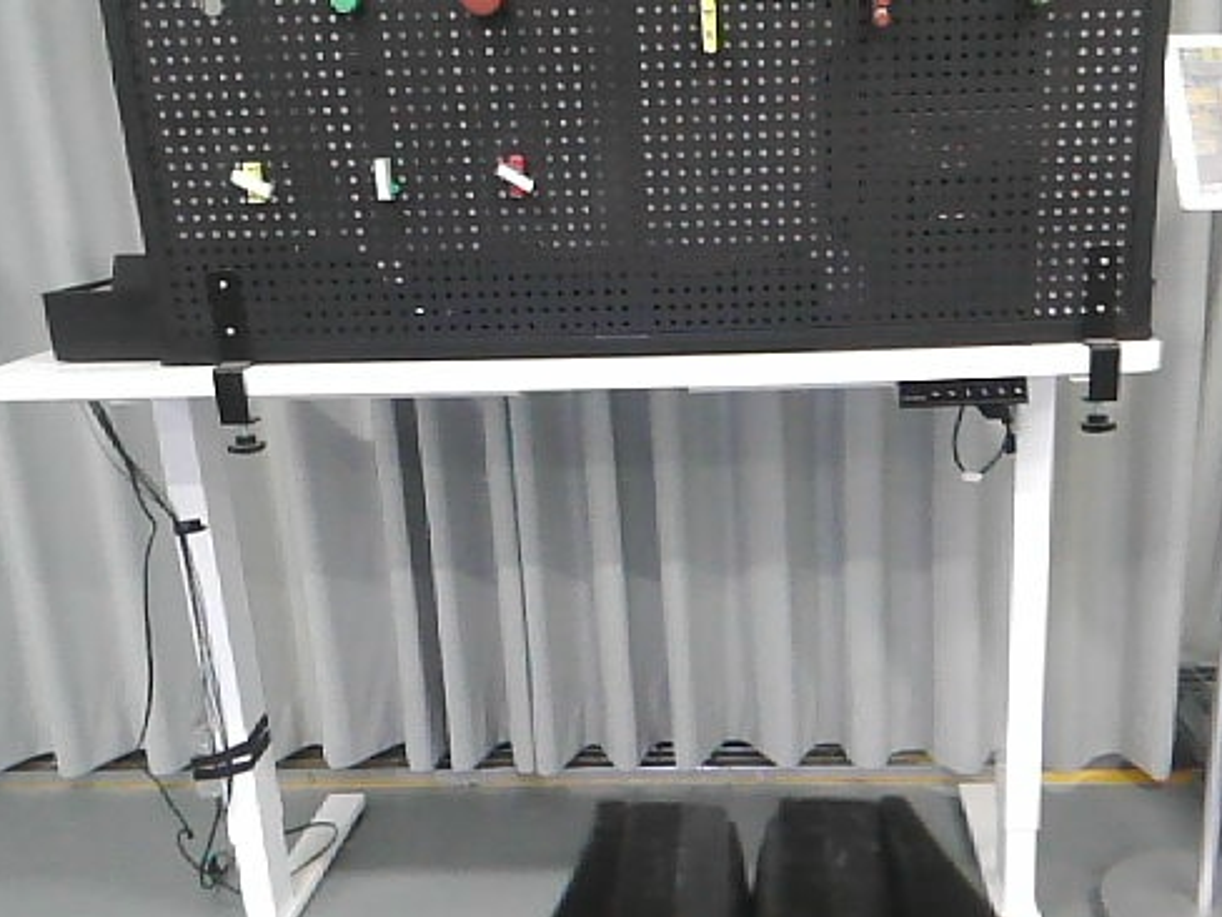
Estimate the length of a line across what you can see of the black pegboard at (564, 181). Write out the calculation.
Physical size ≈ 97.8 cm
Endpoints: (136, 181), (1153, 181)
Size in pixels = 1153 − 136 = 1017 px
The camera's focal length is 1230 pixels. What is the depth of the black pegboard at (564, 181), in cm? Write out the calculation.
Distance from the camera = focal length × physical size ÷ size in pixels = 1230 × 97.8 ÷ 1017 = 118.3 cm
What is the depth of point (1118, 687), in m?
2.116
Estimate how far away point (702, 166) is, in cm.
119.0
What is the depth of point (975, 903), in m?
0.097
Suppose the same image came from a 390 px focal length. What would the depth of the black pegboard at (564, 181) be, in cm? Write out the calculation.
Distance from the camera = focal length × physical size ÷ size in pixels = 390 × 97.8 ÷ 1017 = 37.5 cm
